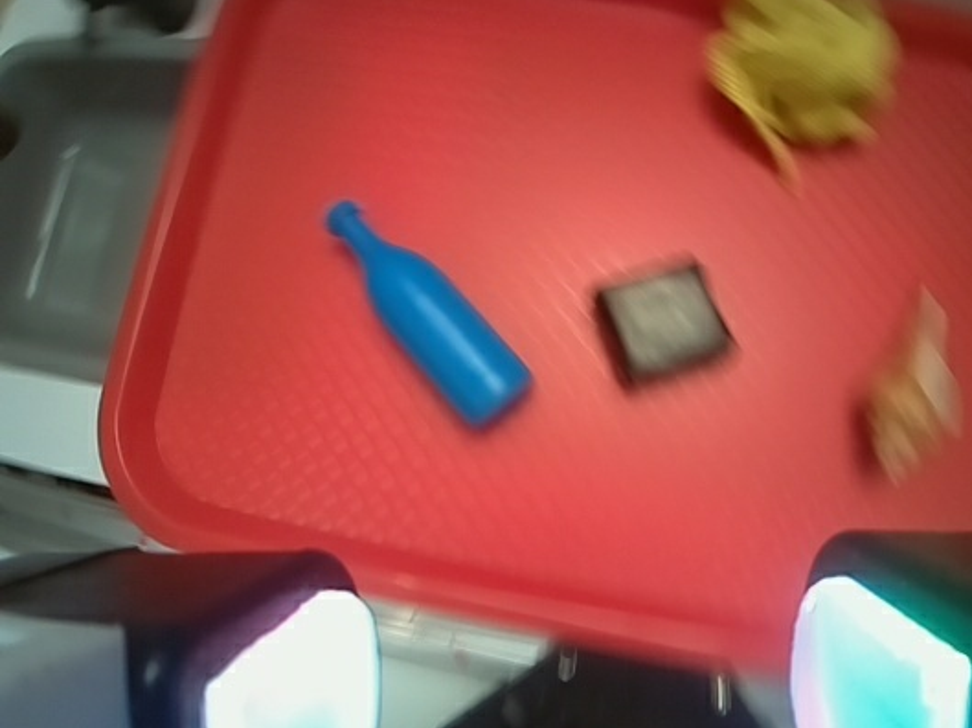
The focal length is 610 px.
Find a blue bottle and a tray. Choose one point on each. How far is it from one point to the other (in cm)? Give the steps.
Blue bottle: pixel (427, 313), depth ≈ 26.9 cm
Tray: pixel (504, 92), depth ≈ 30.6 cm
Gap across the image ≈ 12.1 cm
Depth gap = 30.6 − 26.9 = 3.7 cm
Straight-line distance = √(gap across the image² + depth gap²) = √(12.1² + 3.7²) = 12.7 cm
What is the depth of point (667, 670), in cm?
24.7
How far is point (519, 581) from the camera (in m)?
0.269
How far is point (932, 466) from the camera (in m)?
0.281
